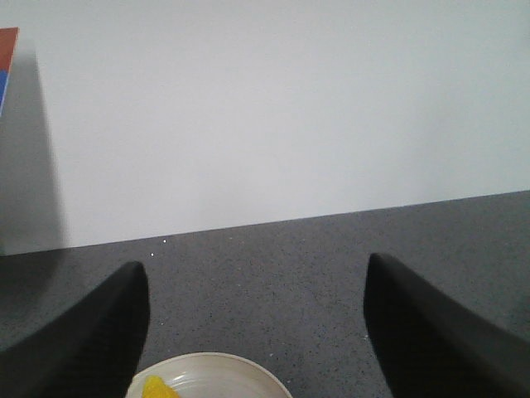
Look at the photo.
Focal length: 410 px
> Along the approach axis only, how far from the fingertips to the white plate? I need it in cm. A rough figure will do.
20 centimetres
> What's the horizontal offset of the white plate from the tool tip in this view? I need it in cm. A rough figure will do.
5 centimetres to the left
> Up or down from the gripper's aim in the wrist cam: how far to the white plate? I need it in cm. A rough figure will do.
24 centimetres down
